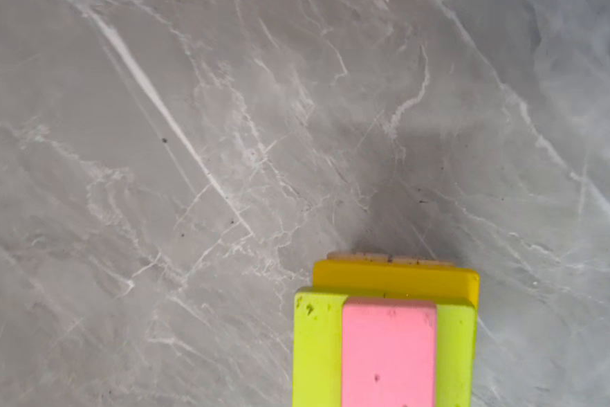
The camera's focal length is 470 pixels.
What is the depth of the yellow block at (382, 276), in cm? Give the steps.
Real span ≈ 6.0 cm
Edge pixels: (313, 270), (479, 286)
Span in the image = √((479 − 313)² + (286 − 270)²) = 167 px
Distance = focal length × real span ÷ span in the image = 470 × 6.0 ÷ 167 = 16.9 cm
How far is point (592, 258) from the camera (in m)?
0.218
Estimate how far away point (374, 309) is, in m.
0.137
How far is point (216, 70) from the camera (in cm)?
23.1
